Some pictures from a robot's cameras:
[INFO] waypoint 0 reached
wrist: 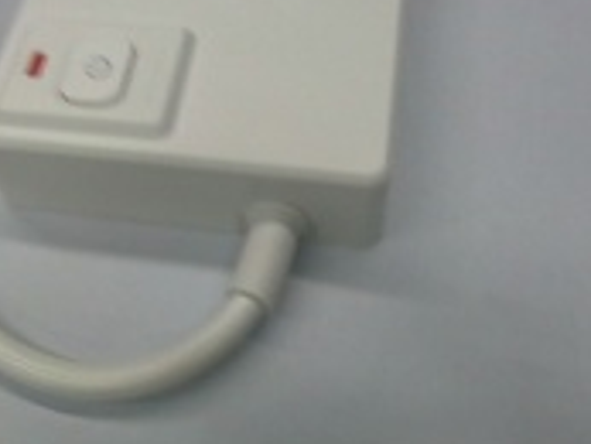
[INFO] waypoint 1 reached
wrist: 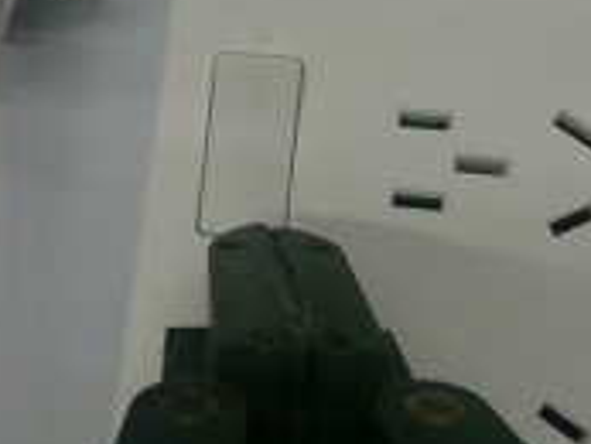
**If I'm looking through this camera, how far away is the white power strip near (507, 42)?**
Roughly 12.1 cm from the viewpoint.

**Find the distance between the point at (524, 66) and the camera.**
I'd say 12.0 cm.

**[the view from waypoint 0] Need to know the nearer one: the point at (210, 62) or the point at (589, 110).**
The point at (210, 62), it seems.

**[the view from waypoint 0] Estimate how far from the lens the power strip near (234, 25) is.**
About 16.9 cm.

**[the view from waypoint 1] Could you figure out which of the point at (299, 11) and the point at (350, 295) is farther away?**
The point at (299, 11).

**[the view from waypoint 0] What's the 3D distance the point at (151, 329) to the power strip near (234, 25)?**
I'd say 7.1 cm.

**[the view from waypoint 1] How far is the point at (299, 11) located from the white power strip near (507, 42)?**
About 3.3 cm.

